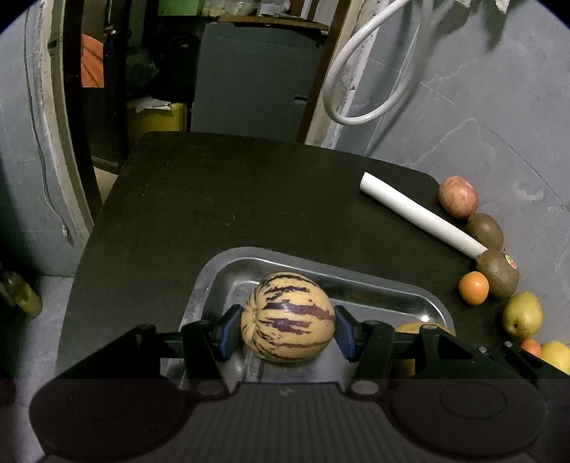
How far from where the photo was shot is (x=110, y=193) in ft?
0.699

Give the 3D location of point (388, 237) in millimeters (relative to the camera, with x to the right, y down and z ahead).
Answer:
(104, -11, 266)

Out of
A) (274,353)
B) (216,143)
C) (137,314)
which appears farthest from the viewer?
(216,143)

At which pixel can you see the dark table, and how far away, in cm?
(249, 196), 25.3 cm

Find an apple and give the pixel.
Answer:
(458, 196)

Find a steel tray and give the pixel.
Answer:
(214,274)

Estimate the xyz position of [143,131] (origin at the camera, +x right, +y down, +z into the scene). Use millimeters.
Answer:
(-820, -648, 1222)

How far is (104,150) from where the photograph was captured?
1116mm

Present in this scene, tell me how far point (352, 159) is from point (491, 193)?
222mm

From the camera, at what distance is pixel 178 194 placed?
0.764 ft

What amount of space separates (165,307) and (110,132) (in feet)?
4.435

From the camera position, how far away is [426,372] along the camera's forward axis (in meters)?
0.065

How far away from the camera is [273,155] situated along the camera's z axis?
312 millimetres

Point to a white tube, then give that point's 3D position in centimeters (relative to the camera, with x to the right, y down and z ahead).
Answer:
(420, 214), at (15.1, -3.8, 27.8)

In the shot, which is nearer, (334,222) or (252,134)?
(334,222)

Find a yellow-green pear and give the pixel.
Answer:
[522, 314]

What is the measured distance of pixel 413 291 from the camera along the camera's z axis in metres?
0.203

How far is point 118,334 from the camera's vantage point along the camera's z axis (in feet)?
0.459

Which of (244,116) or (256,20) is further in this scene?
(244,116)

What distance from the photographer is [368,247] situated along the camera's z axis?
0.247 metres

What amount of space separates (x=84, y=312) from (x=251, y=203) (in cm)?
17.5

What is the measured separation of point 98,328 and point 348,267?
203mm
